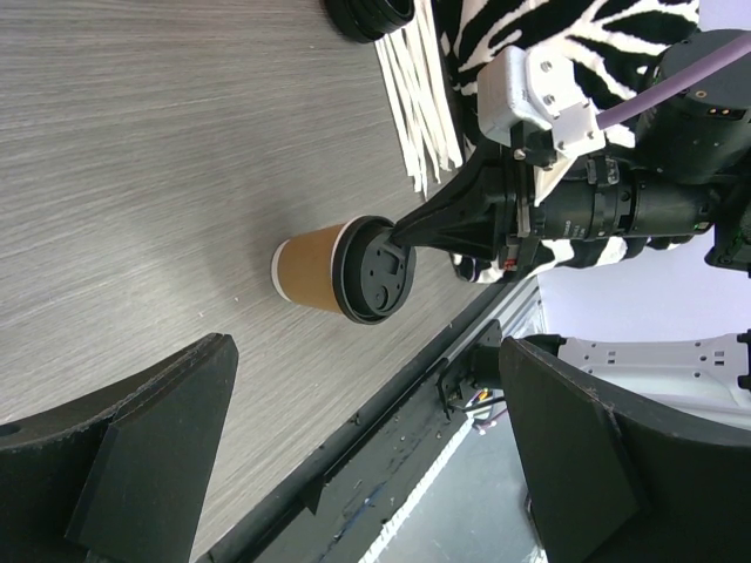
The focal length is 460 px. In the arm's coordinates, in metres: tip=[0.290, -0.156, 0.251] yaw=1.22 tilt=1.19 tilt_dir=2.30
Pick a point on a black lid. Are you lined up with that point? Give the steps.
Black lid: pixel (371, 270)
Spot straight below the gripper: (92, 331)
Error right in the picture ≈ 0.155 m
Error up in the picture ≈ 0.045 m
Picture right, in the arm's axes = (cos(yaw), sin(yaw)) = (cos(1.22), sin(1.22)) = (0.344, 0.939)
Picture up, in the arm's axes = (-sin(yaw), cos(yaw)) = (-0.939, 0.344)
Move = error right × picture right + error up × picture up = 0.155 × (0.344, 0.939) + 0.045 × (-0.939, 0.344) = (0.011, 0.161) m
Target = tip + move = (0.290, -0.156) + (0.011, 0.161) = (0.301, 0.005) m
Length of the move = √(0.011² + 0.161²) = 0.161 m
Lined up (within 0.02 m)? 0.161 ≥ 0.02, so no
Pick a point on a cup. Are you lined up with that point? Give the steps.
Cup: pixel (345, 269)
Spot straight below the gripper: (92, 331)
Error right in the picture ≈ 0.137 m
Error up in the picture ≈ 0.045 m
Picture right, in the arm's axes = (cos(yaw), sin(yaw)) = (cos(1.22), sin(1.22)) = (0.344, 0.939)
Picture up, in the arm's axes = (-sin(yaw), cos(yaw)) = (-0.939, 0.344)
Move = error right × picture right + error up × picture up = 0.137 × (0.344, 0.939) + 0.045 × (-0.939, 0.344) = (0.005, 0.144) m
Target = tip + move = (0.290, -0.156) + (0.005, 0.144) = (0.295, -0.012) m
Length of the move = √(0.005² + 0.144²) = 0.144 m
Lined up (within 0.02 m)? 0.144 ≥ 0.02, so no
